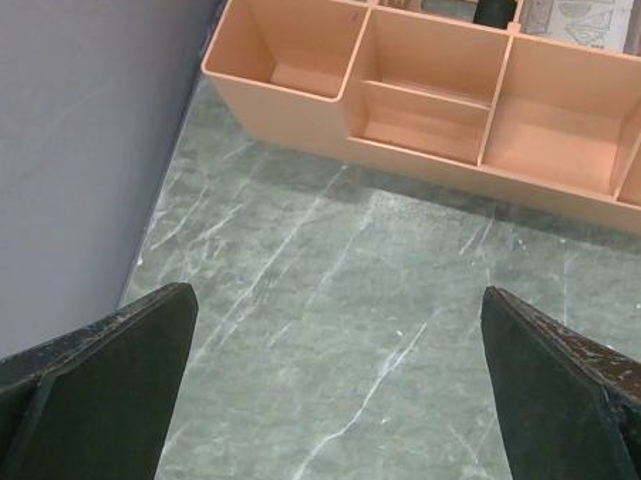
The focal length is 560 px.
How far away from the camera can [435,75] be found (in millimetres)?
348

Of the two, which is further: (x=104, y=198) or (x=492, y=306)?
(x=104, y=198)

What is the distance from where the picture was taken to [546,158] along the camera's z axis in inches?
13.02

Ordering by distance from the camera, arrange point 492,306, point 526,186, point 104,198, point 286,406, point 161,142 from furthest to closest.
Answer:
1. point 161,142
2. point 104,198
3. point 286,406
4. point 526,186
5. point 492,306

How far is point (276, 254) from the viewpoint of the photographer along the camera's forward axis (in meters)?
0.374

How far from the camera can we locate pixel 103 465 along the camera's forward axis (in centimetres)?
10.8

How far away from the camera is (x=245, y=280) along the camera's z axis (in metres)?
0.374

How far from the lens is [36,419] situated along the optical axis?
8.9 cm

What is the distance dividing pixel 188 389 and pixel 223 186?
0.138m

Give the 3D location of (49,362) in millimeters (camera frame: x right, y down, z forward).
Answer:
(-46, 21, 98)

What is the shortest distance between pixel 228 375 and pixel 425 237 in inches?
6.08

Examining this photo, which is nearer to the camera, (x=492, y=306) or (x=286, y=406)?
(x=492, y=306)

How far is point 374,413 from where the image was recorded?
1.107 ft

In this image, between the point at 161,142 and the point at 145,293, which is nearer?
the point at 145,293

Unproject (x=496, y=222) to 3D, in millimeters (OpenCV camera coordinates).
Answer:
(114, -12, 353)

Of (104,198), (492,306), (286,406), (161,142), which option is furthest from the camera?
(161,142)

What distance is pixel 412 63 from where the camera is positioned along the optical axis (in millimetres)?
344

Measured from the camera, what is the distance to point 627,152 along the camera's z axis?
298 mm

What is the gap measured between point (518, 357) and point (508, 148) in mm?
255

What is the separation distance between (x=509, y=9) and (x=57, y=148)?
29.9 centimetres

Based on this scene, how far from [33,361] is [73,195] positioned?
0.274m

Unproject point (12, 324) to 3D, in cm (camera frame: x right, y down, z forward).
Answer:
(-17.5, 4.8, 32.6)

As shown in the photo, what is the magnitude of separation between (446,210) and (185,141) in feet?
0.637
